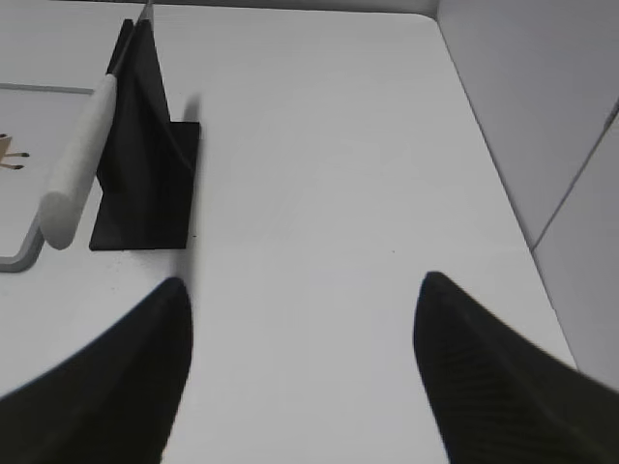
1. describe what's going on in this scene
a mostly bare white surface fills the view, with a black upright object on a flat base at the upper left and a pale rounded bar in front of it. part of a light tray-like thing with a small tan item on it shows at the left edge. two blurry dark shapes, probably the gripper's fingers, poke in from the bottom.
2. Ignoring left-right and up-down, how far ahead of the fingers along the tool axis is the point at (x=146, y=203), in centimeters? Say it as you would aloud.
Twenty-six centimetres
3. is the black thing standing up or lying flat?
it's standing upright on a flat black base.
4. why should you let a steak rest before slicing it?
resting helps it hold on to more of its juices when you cut it.
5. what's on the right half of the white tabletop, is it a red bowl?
no, that part of the tabletop is empty
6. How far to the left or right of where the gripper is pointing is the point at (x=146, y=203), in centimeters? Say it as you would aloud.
Thirteen centimetres to the left
